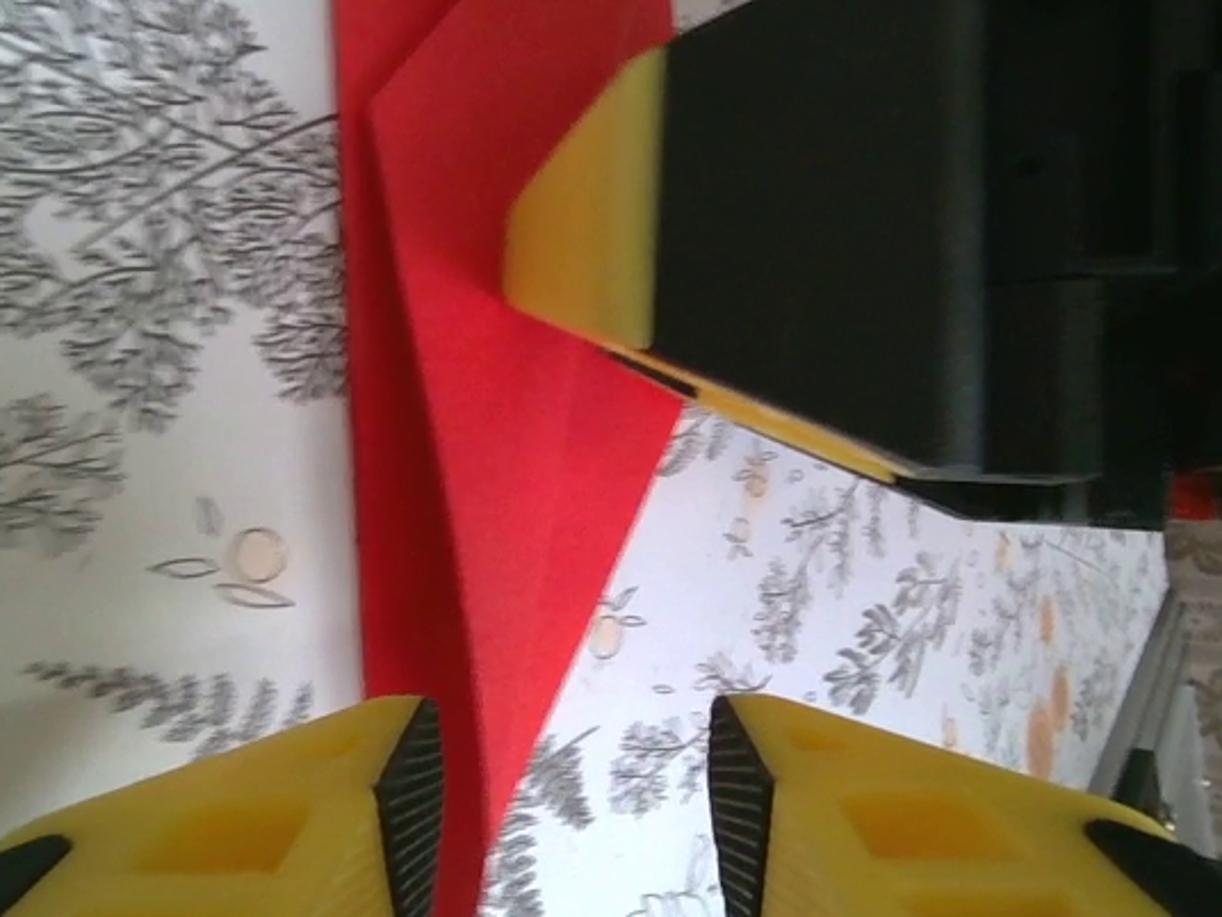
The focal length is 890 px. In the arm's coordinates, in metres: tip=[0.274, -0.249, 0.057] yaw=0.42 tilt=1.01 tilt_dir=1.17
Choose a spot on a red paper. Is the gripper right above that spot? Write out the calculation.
Red paper: pixel (509, 445)
Where the gripper would land: (338, 694)
Error right in the image: about 0.026 m
Error up in the image: about 0.037 m
Image right, in the arm's axes = (cos(yaw), sin(yaw)) = (cos(0.42), sin(0.42)) = (0.913, 0.408)
Image up, in the arm's axes = (-sin(yaw), cos(yaw)) = (-0.408, 0.913)
Move = error right * image right + error up * image up = 0.026 * (0.913, 0.408) + 0.037 * (-0.408, 0.913) = (0.009, 0.044) m
Target = tip + move = (0.274, -0.249) + (0.009, 0.044) = (0.283, -0.205) m
Length of the move = sqrt(0.009^2 + 0.044^2) = 0.045 m
Lined up (within 0.02 m)? 0.045 >= 0.02, so no
